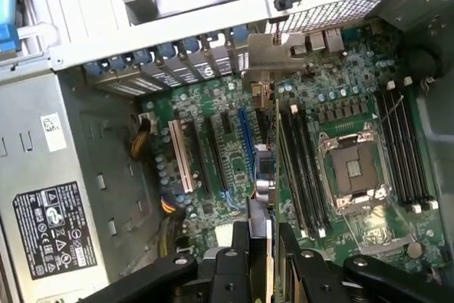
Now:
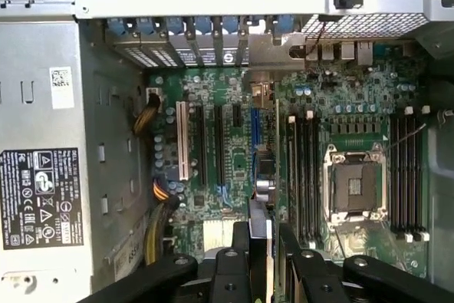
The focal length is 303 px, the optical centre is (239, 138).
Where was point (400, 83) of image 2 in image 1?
[378, 60]
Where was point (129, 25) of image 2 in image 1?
[105, 65]
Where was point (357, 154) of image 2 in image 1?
[350, 137]
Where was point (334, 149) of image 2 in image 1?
[326, 137]
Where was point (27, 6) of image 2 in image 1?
[12, 69]
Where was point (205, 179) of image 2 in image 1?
[209, 187]
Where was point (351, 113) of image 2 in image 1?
[336, 99]
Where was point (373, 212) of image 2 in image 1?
[377, 190]
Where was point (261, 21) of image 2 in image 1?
[220, 34]
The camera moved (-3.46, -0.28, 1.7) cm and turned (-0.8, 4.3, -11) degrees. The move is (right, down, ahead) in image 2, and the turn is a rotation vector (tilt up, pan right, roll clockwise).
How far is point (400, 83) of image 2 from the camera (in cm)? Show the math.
Match in image 1: (378, 60)
Lens distortion: small
Corrected for the turn = (378, 60) rotated by (0.8, -4.3, 11) degrees = (364, 83)
Shift in x = 364 - 400 = -36 px
Pixels from centre = 364 - 239 = 125 px
Depth = (focal length * move right - pixels from centre * move ahead) / shift = (303 * (-3.46) - 125 * 1.7) / (-36) = (-1048.38 - 212.5) / (-36) = -1260.88 / (-36) = 35.0 cm
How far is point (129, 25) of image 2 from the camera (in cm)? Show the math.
Match in image 1: (105, 65)
Lens distortion: small
Corrected for the turn = (105, 65) rotated by (0.8, -4.3, 11) degrees = (94, 30)
Shift in x = 94 - 129 = -35 px
Pixels from centre = 94 - 239 = -145 px
Depth = (focal length * move right - pixels from centre * move ahead) / shift = (303 * (-3.46) - (-145) * 1.7) / (-35) = (-1048.38 - (-246.5)) / (-35) = -801.88 / (-35) = 22.9 cm
